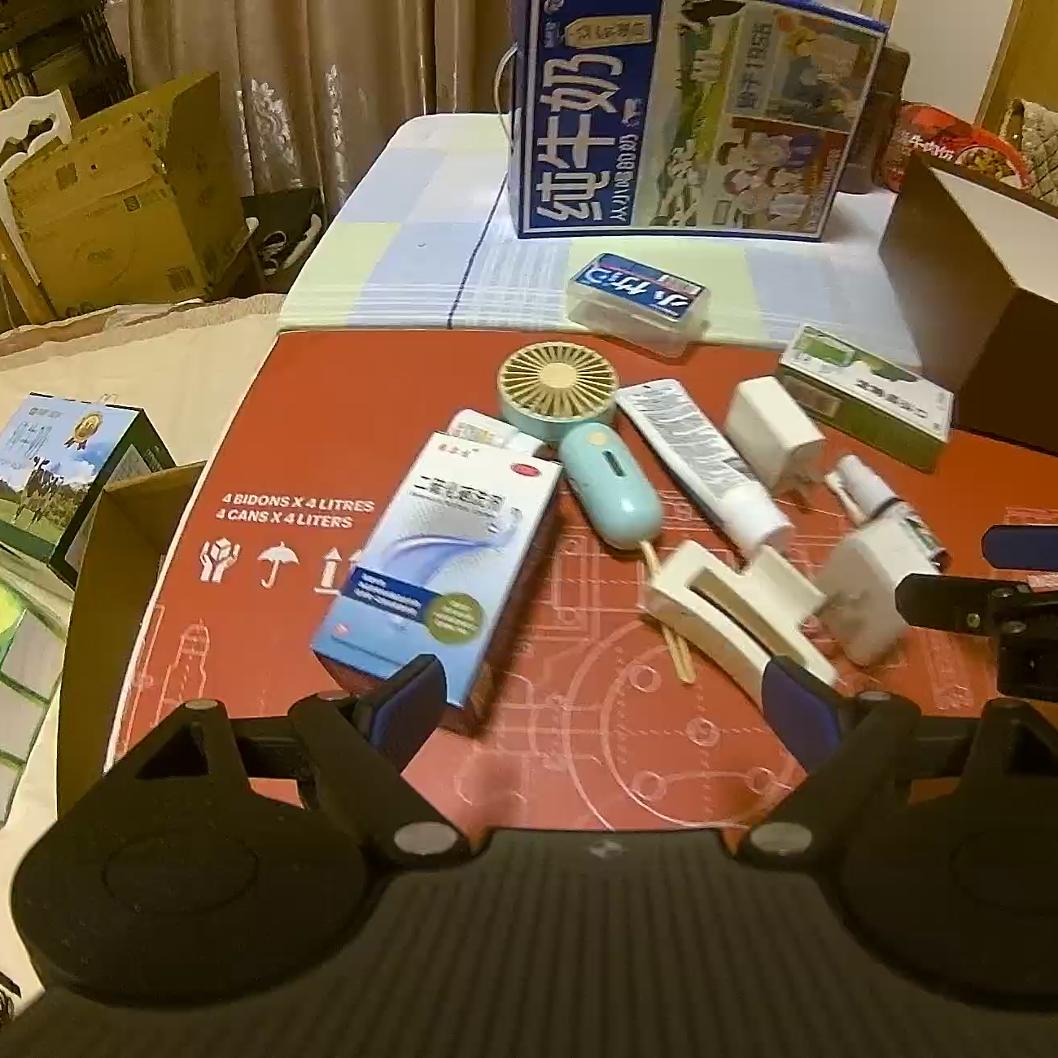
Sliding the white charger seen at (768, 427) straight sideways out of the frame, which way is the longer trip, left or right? Left.
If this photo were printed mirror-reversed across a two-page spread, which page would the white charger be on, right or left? Left.
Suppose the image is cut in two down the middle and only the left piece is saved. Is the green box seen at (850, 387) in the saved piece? No.
